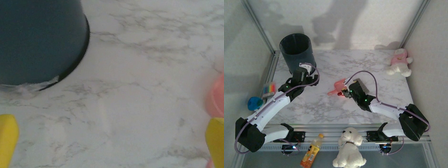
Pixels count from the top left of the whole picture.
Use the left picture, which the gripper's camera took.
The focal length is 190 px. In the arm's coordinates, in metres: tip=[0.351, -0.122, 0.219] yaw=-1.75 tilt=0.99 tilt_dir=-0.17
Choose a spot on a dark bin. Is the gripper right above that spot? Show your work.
Dark bin: pixel (16, 17)
Spot straight below the gripper: (114, 150)
Gap right in the image ≈ -0.095 m
Gap up in the image ≈ 0.110 m
Image right, in the arm's axes = (cos(yaw), sin(yaw)) = (cos(-1.75), sin(-1.75)) = (-0.178, -0.984)
Image up, in the arm's axes = (-sin(yaw), cos(yaw)) = (0.984, -0.178)
Move = gap right · image right + gap up · image up = -0.095 · (-0.178, -0.984) + 0.110 · (0.984, -0.178) = (0.125, 0.074) m
Goal = tip + move = (0.351, -0.122) + (0.125, 0.074) = (0.476, -0.048) m
Length of the move = √(0.125² + 0.074²) = 0.145 m
Lined up (within 0.02 m)? 0.145 ≥ 0.02, so no
